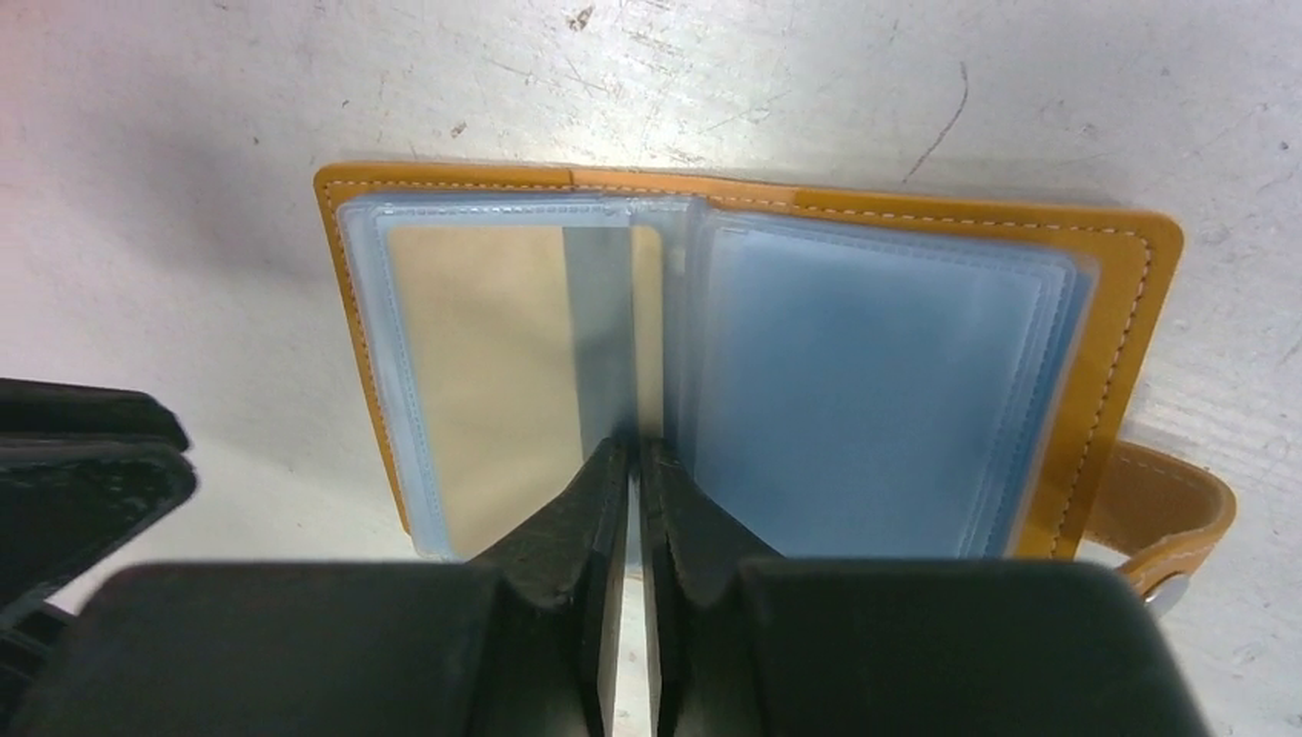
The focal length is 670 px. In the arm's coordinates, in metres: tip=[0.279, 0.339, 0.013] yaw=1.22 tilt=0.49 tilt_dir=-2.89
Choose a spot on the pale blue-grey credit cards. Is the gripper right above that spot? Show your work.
Pale blue-grey credit cards: at (875, 399)
Spot straight below the gripper: (641, 432)
Offset right in the image ≈ 0.049 m
Offset up in the image ≈ 0.024 m
Image right, in the arm's axes = (cos(yaw), sin(yaw)) = (cos(1.22), sin(1.22)) = (0.344, 0.939)
Image up, in the arm's axes = (-sin(yaw), cos(yaw)) = (-0.939, 0.344)
Move = offset right × image right + offset up × image up = 0.049 × (0.344, 0.939) + 0.024 × (-0.939, 0.344) = (-0.006, 0.054) m
Goal = tip + move = (0.279, 0.339) + (-0.006, 0.054) = (0.273, 0.393) m
Distance to move = √((-0.006)² + 0.054²) = 0.054 m
Lined up (within 0.02 m)? 0.054 ≥ 0.02, so no
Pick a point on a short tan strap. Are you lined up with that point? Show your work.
Short tan strap: at (1175, 522)
Spot straight below the gripper: (641, 432)
Offset right in the image ≈ 0.100 m
Offset up in the image ≈ 0.010 m (measured in the arm's xy plane; from this camera angle, the point appears below the landing spot)
Image right, in the arm's axes = (cos(yaw), sin(yaw)) = (cos(1.22), sin(1.22)) = (0.344, 0.939)
Image up, in the arm's axes = (-sin(yaw), cos(yaw)) = (-0.939, 0.344)
Move = offset right × image right + offset up × image up = 0.100 × (0.344, 0.939) + 0.010 × (-0.939, 0.344) = (0.025, 0.097) m
Goal = tip + move = (0.279, 0.339) + (0.025, 0.097) = (0.304, 0.436) m
Distance to move = √(0.025² + 0.097²) = 0.100 m
Lined up (within 0.02 m)? 0.100 ≥ 0.02, so no
